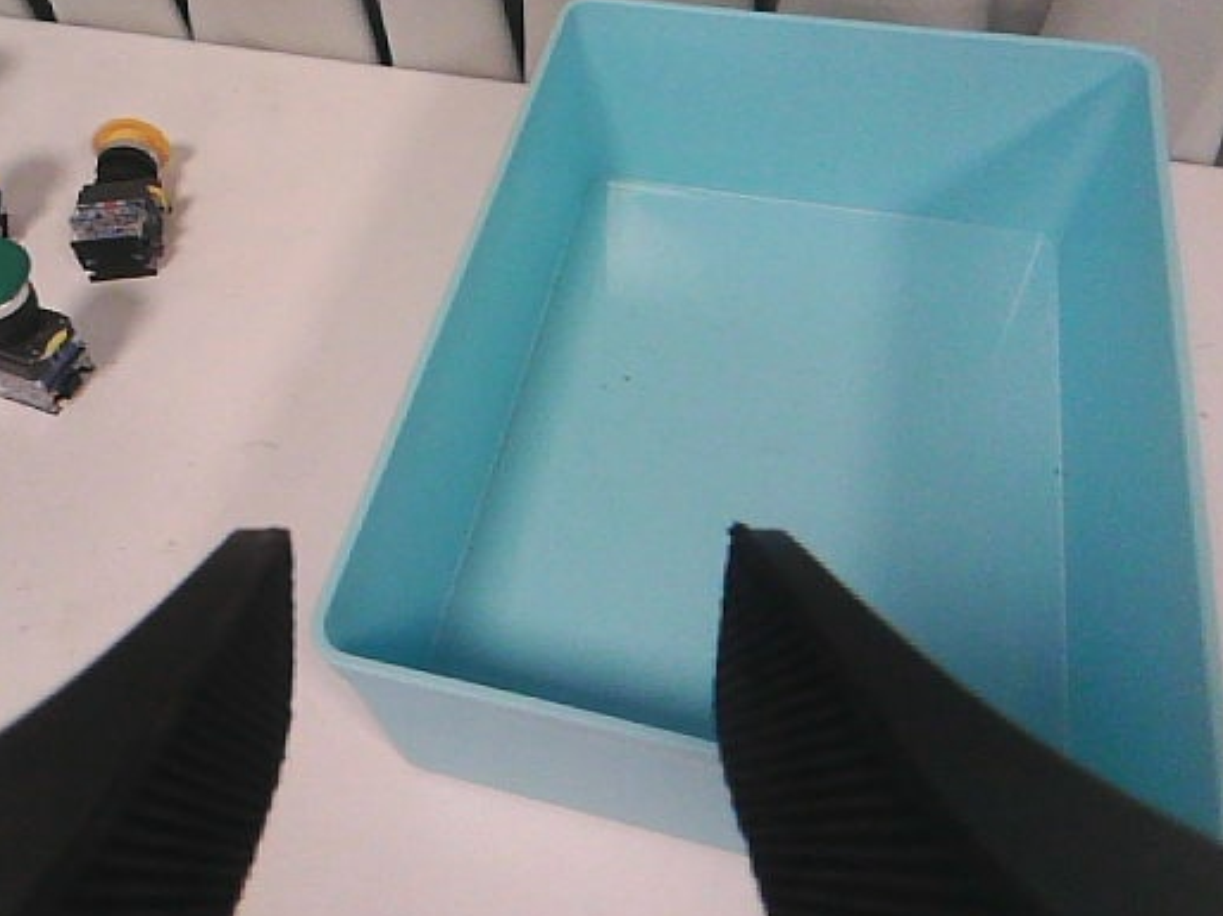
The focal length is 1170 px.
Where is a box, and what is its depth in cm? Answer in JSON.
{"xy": [462, 291], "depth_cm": 41.4}
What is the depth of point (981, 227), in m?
0.548
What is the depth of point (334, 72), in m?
0.666
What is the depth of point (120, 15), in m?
0.698
